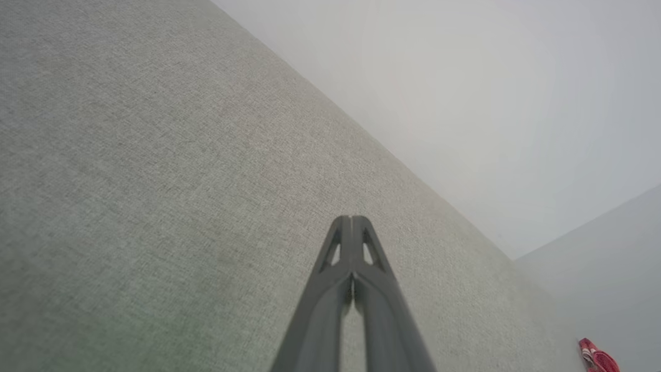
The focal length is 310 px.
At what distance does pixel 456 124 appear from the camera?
1.997 feet

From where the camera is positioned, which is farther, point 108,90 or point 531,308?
point 531,308

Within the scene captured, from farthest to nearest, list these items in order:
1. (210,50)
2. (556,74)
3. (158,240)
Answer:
(556,74) → (210,50) → (158,240)

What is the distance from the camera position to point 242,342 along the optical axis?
15.6 centimetres

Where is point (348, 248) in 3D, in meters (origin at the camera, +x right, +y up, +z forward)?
(0.006, -0.018, 0.089)

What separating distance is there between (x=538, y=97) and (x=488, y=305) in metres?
0.440

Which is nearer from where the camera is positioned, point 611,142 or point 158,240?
point 158,240

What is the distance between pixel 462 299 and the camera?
294mm

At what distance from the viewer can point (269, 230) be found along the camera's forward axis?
205 millimetres

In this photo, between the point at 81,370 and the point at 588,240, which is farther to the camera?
the point at 588,240

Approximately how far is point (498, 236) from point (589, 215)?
21.2 centimetres

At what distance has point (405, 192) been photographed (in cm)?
36.7

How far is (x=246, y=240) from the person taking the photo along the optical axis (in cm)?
19.2

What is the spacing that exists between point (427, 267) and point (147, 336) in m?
0.233

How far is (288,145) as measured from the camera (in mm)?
274

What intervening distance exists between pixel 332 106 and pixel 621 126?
0.590 m

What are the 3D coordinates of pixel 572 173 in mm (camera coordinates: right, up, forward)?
(528, 28, 617)

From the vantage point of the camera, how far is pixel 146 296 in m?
0.145

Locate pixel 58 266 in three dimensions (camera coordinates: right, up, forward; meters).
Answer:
(-0.115, -0.034, 0.133)

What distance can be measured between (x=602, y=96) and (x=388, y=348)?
0.715 meters

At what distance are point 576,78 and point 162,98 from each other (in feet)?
2.152

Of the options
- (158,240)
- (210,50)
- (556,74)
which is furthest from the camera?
(556,74)

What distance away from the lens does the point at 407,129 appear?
0.632 meters
